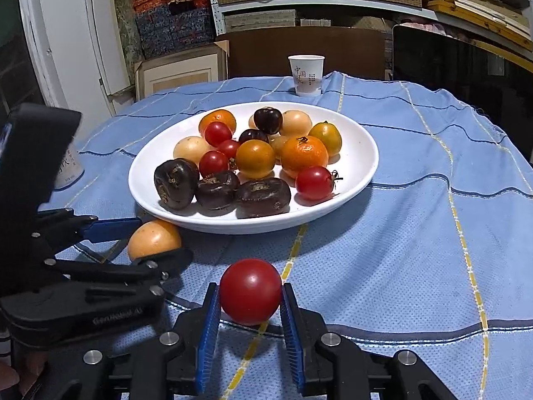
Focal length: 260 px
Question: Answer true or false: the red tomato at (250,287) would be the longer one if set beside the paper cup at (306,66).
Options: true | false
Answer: false

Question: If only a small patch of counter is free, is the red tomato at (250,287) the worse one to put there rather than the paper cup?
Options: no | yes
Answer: no

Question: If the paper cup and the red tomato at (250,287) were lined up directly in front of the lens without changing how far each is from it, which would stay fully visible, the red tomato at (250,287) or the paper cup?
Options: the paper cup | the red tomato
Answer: the red tomato

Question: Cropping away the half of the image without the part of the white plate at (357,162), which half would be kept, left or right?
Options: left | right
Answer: right

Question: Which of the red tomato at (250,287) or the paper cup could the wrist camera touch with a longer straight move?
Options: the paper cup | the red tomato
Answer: the paper cup

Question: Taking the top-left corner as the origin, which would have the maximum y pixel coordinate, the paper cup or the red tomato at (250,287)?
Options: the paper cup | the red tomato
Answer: the red tomato

